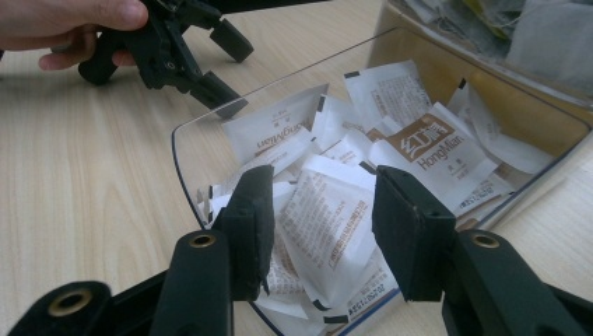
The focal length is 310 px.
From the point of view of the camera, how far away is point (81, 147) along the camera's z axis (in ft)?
0.718

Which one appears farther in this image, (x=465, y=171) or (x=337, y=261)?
(x=465, y=171)

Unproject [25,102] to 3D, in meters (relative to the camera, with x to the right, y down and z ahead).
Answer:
(-0.221, -0.053, 0.247)

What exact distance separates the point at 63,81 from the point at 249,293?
29.5 cm

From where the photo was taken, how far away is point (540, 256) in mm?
187

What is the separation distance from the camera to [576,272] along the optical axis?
18.2 cm

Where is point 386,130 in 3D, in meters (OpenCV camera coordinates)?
(0.051, -0.021, 0.171)

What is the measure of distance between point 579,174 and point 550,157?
0.135 m

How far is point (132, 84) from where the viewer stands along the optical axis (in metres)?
0.274

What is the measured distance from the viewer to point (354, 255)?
0.123m

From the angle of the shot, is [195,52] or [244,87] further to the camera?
[195,52]

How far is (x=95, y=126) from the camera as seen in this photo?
0.234 metres

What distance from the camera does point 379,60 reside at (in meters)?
0.199

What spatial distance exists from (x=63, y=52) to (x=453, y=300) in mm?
299

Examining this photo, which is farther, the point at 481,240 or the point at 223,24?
the point at 223,24

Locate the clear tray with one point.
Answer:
(183, 164)

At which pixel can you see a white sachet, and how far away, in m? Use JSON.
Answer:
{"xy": [329, 231], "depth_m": 0.129}

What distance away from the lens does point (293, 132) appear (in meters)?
0.186

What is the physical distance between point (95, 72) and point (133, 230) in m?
0.158
